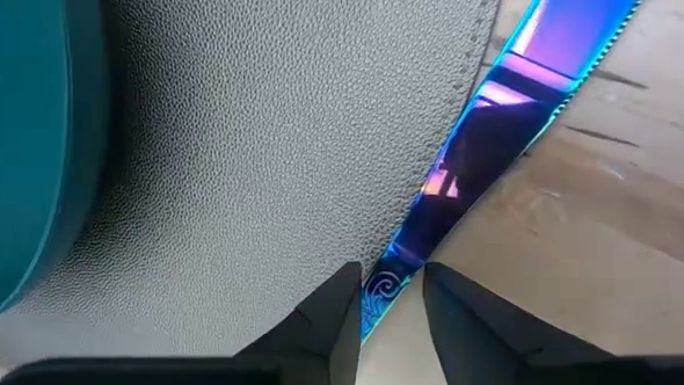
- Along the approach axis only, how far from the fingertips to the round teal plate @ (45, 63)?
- 0.04 meters
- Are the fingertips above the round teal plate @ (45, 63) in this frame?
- no
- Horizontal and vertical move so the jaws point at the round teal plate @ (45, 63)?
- 0.12 meters to the left, then 0.06 meters up
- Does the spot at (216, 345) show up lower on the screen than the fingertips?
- yes
